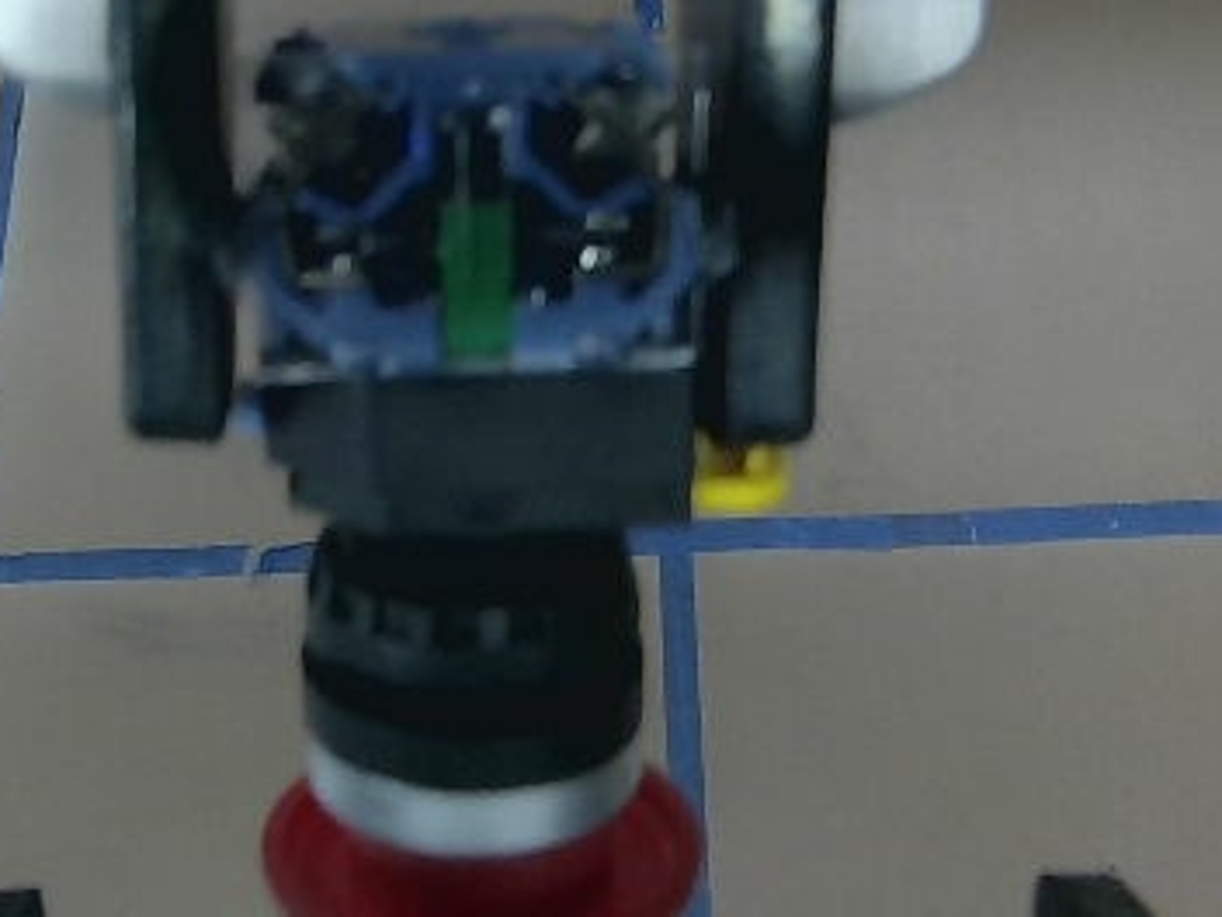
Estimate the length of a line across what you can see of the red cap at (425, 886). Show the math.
Physical span ≈ 6.8 cm
Edge pixels: (276, 892), (696, 876)
Span in the image = √((696 − 276)² + (892 − 876)²) = 420 px
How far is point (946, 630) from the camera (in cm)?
45.6
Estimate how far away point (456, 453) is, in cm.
18.7
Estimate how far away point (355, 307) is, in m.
0.178
